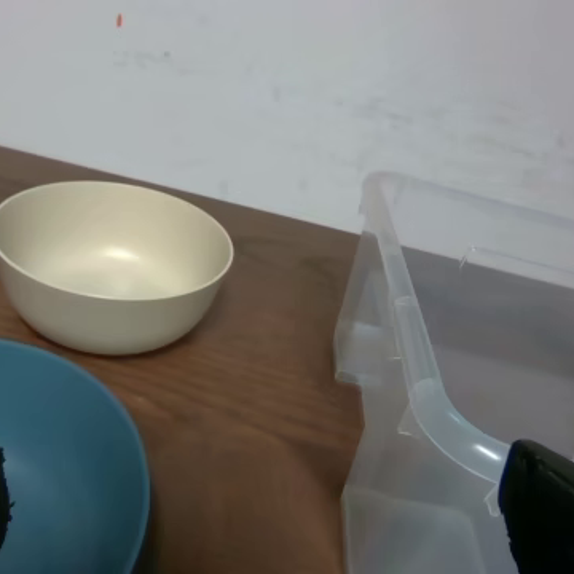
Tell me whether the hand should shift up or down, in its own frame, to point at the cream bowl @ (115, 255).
down
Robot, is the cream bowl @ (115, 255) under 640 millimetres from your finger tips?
yes
